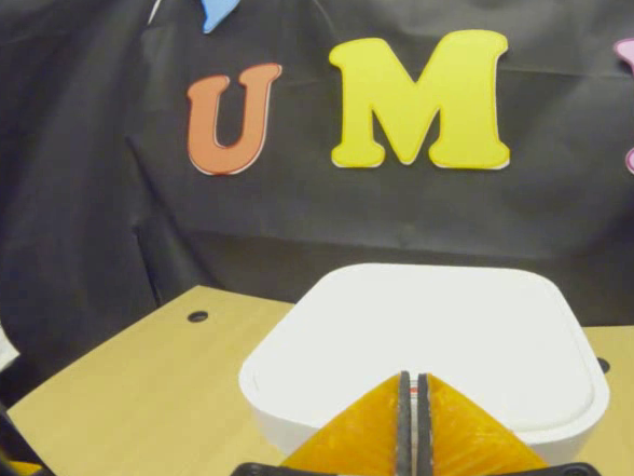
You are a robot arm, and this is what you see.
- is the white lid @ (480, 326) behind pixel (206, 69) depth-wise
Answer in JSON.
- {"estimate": false}
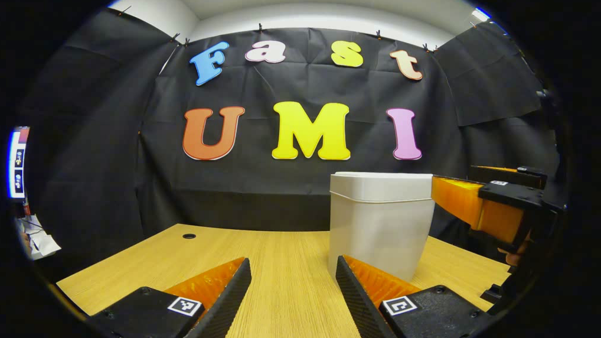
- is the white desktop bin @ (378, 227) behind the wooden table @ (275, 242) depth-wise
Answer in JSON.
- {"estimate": false}
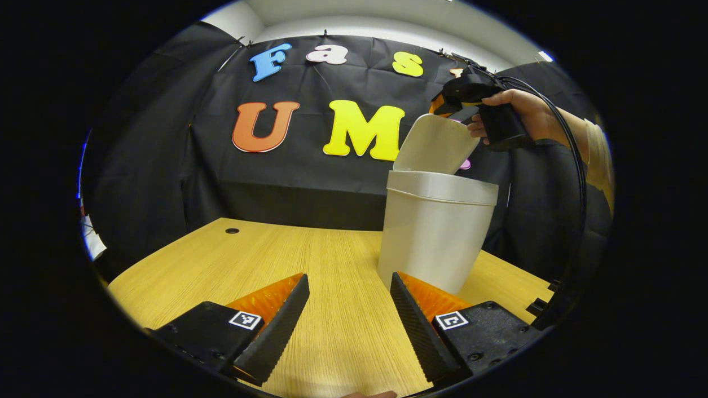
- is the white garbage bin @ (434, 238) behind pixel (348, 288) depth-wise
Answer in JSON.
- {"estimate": false}
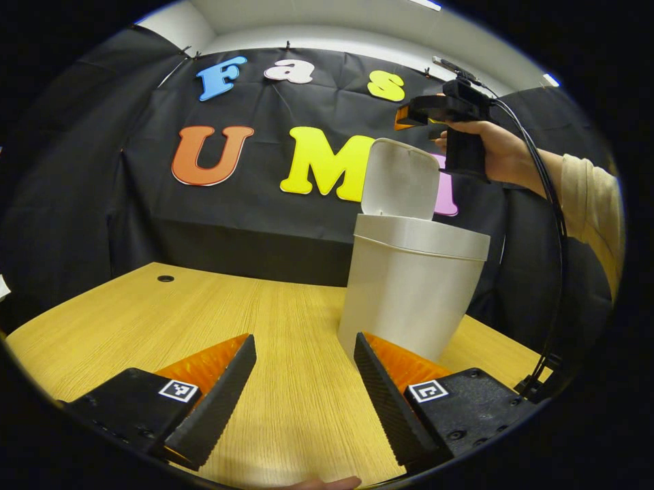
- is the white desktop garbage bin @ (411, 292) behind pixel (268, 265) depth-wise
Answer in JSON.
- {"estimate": false}
